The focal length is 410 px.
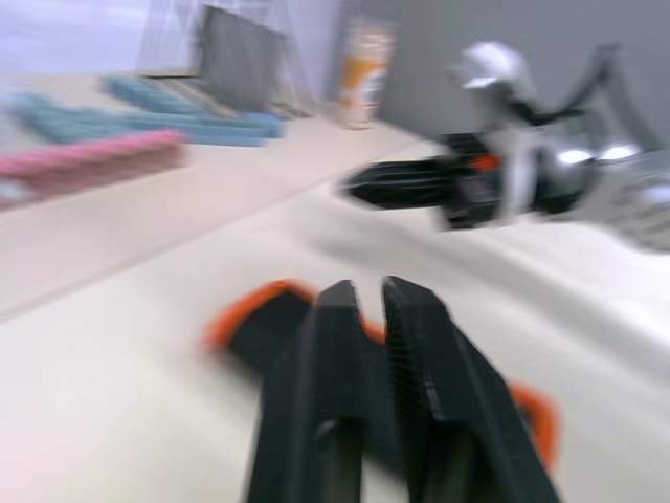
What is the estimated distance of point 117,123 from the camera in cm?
44.9

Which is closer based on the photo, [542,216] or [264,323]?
[264,323]

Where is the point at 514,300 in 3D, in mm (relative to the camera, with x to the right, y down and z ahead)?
(143, 40, 327)

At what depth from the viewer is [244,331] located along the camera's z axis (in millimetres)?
226

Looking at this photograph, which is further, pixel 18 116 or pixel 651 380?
pixel 18 116

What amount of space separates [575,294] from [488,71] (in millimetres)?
214

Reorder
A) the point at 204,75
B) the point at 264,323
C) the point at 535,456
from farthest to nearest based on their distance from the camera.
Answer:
the point at 204,75
the point at 264,323
the point at 535,456

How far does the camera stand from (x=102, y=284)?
255 mm

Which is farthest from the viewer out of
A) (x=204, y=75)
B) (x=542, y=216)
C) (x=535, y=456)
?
(x=204, y=75)

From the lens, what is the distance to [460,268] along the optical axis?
1.143 ft

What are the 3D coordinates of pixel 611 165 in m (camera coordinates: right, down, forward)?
(0.179, -0.055, 0.264)

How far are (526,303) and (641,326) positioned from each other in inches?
4.03

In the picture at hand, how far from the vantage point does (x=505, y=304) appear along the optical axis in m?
0.320

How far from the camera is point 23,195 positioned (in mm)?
294

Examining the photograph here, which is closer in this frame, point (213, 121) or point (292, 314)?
point (292, 314)

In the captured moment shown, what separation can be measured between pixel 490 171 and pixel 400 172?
0.060 meters

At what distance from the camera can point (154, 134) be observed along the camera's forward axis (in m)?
0.371

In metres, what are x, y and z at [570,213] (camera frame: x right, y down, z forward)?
(0.167, -0.026, 0.292)

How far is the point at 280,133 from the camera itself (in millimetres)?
538

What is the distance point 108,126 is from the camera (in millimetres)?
436

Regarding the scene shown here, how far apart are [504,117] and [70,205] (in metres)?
0.324

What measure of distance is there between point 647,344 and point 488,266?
0.431 ft

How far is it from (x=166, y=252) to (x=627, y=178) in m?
0.312
